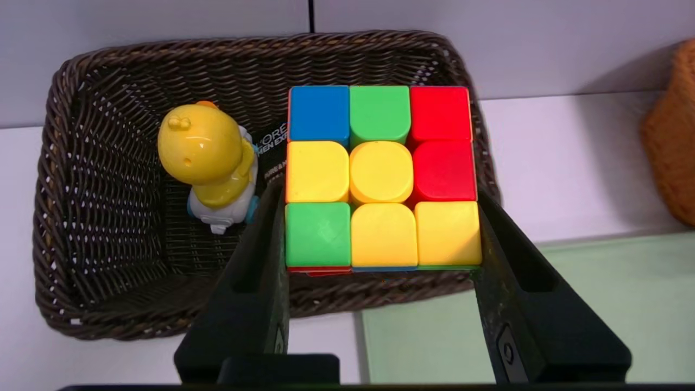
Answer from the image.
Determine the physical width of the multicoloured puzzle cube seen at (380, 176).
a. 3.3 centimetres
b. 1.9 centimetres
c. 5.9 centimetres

c

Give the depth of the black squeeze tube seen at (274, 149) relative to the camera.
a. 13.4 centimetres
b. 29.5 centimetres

b

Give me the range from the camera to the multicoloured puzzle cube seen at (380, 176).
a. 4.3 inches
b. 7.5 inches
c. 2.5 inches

a

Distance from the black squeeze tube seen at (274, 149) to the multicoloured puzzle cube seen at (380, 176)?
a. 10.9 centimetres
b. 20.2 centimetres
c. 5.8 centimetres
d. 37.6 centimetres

b

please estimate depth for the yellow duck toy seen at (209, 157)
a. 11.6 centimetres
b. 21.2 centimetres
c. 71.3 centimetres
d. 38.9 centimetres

b

